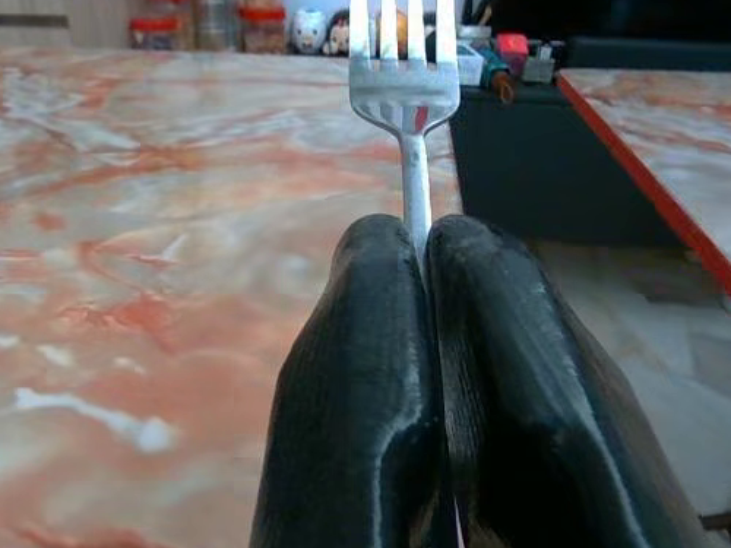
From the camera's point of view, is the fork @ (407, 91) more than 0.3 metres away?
no
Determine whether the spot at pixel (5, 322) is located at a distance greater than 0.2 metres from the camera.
yes
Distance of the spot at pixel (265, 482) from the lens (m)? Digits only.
0.073
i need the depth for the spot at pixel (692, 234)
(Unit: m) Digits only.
0.389
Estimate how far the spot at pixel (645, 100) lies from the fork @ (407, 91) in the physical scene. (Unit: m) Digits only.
0.587
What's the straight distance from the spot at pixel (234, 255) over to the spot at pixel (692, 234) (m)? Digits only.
0.291
